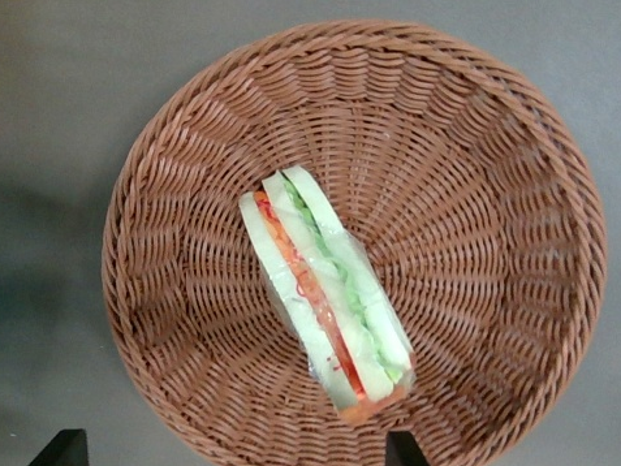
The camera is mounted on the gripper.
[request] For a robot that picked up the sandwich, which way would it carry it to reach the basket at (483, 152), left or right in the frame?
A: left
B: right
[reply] B
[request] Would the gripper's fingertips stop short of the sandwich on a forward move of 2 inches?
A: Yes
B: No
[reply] A
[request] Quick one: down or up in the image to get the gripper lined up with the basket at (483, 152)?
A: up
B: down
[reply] A
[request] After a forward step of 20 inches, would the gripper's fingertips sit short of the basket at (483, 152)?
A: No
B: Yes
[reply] A
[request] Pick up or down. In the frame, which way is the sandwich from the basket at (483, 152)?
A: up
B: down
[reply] B
